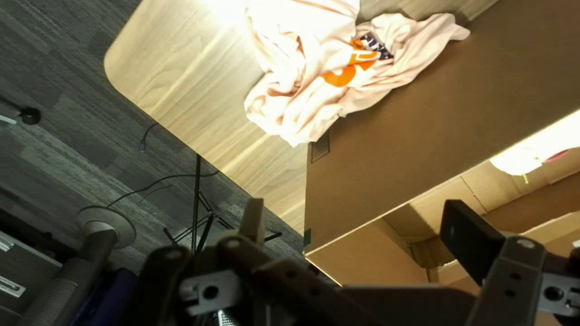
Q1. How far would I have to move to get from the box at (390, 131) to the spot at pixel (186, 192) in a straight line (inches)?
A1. They're about 56.5 in apart.

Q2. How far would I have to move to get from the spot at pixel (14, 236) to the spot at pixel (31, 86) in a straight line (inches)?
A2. They're about 37.6 in apart.

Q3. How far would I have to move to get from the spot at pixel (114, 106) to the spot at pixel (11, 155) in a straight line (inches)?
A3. They're about 26.5 in apart.

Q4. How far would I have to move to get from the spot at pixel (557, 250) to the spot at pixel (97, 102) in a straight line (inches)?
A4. They're about 61.9 in apart.

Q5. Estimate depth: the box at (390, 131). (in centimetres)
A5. It's roughly 41.8 cm from the lens.

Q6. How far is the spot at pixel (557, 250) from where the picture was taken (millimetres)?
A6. 507 mm, roughly.

